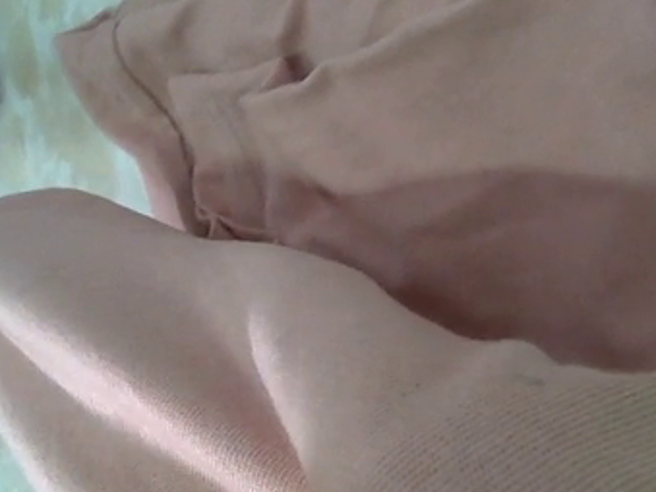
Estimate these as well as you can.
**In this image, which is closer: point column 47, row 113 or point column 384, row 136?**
point column 384, row 136

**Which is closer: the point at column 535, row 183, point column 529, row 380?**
point column 529, row 380

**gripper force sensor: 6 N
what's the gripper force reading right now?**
6 N

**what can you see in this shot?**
mostly rumpled pinkish fabric close up, with a bit of a pale mottled surface behind it.

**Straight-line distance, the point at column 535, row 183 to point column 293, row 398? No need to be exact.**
about 8 centimetres

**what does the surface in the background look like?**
it's a pale greenish surface with blurry yellowish patches.

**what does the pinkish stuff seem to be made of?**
soft, knit-looking cloth

